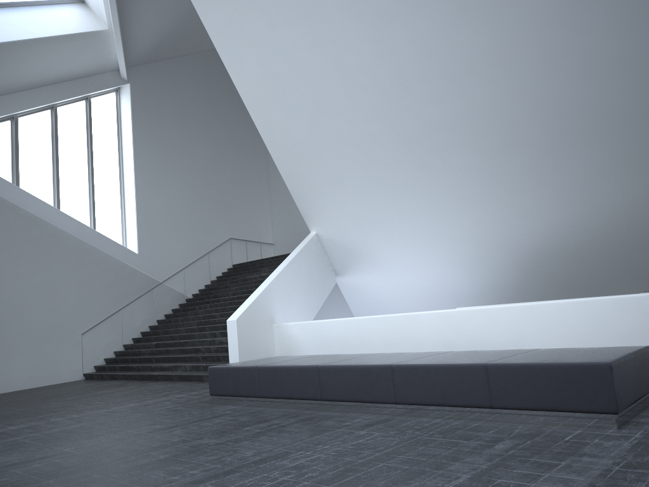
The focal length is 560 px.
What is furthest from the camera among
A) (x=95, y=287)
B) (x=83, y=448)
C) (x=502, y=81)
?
(x=95, y=287)

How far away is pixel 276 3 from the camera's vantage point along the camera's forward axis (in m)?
10.6

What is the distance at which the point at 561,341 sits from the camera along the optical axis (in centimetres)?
875

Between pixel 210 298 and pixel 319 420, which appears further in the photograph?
pixel 210 298

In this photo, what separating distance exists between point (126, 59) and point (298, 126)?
334 inches

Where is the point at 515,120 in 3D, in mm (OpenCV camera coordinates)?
(3361, -2168, 9886)

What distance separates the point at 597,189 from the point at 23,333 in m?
13.8

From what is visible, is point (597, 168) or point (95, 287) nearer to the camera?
point (597, 168)

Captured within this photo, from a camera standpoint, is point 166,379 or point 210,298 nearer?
point 166,379

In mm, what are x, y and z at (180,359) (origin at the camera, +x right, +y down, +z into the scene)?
(-3564, 2887, 13953)

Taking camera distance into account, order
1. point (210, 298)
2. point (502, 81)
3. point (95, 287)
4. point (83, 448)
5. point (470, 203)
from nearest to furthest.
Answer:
point (83, 448) → point (502, 81) → point (470, 203) → point (95, 287) → point (210, 298)

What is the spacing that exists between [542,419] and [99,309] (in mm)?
14416

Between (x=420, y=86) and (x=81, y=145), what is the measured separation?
39.1ft

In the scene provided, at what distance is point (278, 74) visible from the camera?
40.1ft

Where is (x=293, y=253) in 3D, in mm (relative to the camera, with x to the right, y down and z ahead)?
(-841, 286, 15372)

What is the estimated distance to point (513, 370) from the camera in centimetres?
539

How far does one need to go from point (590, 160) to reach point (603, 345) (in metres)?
3.30

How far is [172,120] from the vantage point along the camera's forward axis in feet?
68.5

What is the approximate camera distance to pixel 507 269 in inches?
532

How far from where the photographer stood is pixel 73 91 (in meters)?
16.9

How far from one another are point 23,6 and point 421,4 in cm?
1071

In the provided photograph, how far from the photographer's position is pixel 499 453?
440 cm

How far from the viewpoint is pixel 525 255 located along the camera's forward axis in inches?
501
